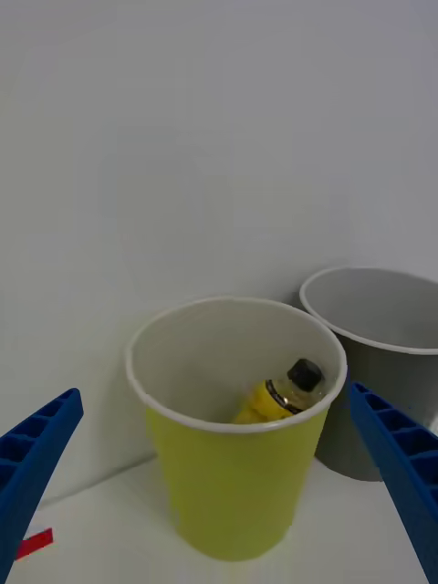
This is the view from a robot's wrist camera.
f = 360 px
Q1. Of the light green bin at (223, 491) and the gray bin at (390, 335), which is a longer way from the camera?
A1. gray bin

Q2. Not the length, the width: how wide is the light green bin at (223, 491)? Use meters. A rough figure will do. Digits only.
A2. 0.17

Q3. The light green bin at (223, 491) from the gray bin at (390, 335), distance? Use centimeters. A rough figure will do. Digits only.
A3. 33

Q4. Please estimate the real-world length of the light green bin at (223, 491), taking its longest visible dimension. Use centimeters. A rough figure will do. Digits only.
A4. 27

